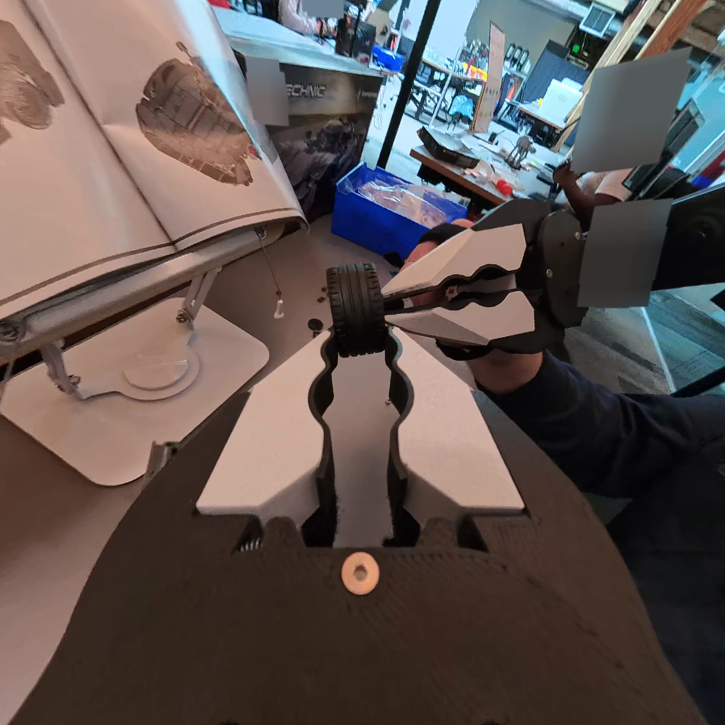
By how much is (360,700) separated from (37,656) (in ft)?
1.043

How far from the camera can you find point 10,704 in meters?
0.191

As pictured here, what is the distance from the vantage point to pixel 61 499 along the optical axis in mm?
260

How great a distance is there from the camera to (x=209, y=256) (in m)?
0.245

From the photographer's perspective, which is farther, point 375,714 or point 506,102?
point 506,102

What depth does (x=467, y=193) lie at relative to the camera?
5.194 feet

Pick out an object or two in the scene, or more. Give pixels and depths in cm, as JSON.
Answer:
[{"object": "black wheel", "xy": [356, 308], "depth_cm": 12.6}]

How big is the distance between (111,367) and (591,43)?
7.449m

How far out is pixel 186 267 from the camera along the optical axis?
230 mm

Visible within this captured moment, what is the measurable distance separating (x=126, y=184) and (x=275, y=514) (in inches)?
9.74

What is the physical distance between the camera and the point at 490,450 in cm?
7.5

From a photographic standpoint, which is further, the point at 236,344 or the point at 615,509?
the point at 615,509

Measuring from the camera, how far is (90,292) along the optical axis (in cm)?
18.5

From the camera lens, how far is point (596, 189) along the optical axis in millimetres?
1669

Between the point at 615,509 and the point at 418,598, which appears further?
the point at 615,509

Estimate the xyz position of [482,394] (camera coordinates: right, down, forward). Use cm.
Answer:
(3.7, 1.0, 9.4)

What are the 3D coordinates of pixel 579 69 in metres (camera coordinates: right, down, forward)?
(3.359, -4.539, 4.709)

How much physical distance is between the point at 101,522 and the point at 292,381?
0.286 m
